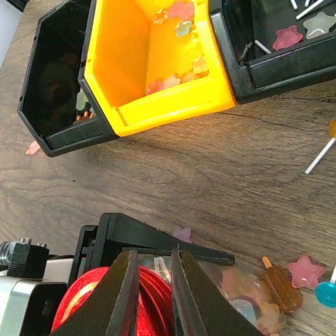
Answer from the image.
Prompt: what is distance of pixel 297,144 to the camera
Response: Looks like 20.7 cm.

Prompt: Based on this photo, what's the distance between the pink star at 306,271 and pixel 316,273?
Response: Around 0.6 cm, point to point.

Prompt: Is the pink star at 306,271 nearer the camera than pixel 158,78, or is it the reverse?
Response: That's the pink star at 306,271.

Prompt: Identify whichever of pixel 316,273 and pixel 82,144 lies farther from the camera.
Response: That's pixel 82,144.

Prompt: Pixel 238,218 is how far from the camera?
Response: 21.5 cm, roughly.

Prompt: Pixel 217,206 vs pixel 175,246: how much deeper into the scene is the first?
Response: 6.2 cm.

